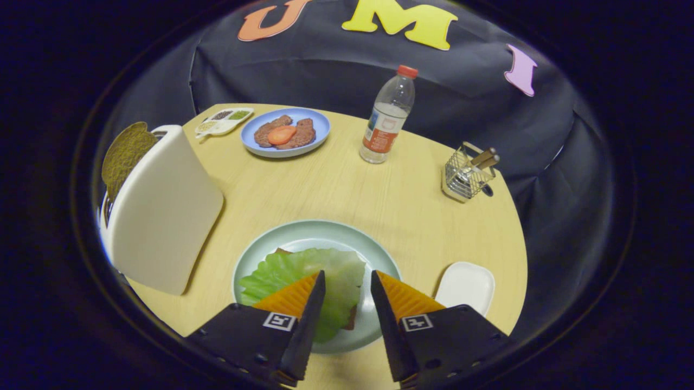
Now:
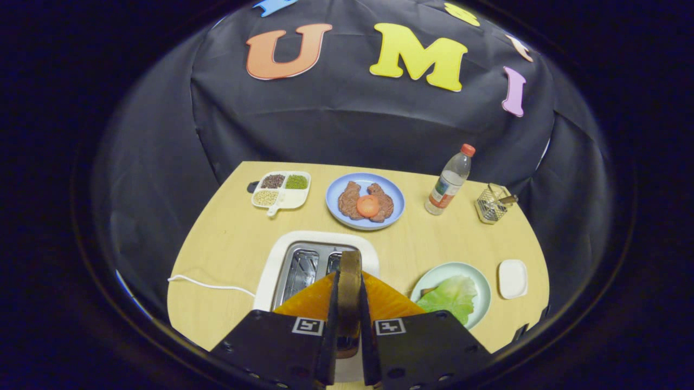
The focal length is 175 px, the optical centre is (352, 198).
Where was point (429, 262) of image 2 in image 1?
[318, 214]
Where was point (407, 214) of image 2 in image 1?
[328, 153]
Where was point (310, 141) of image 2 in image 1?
[277, 87]
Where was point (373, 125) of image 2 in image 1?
[339, 73]
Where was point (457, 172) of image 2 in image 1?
[393, 102]
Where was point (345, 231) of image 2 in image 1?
[247, 157]
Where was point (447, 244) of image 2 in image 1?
[365, 200]
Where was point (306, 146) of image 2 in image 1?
[272, 92]
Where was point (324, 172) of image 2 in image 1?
[271, 111]
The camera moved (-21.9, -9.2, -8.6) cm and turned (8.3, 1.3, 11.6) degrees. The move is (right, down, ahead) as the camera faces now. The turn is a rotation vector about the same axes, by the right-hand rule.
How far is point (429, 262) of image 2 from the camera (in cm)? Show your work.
Same point in image 1: (318, 214)
Lens distortion: too large to triangulate
Depth by eye ≈ 33.8 cm
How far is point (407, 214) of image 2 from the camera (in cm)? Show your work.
Same point in image 1: (328, 153)
Lens distortion: too large to triangulate
Depth by eye ≈ 45.0 cm
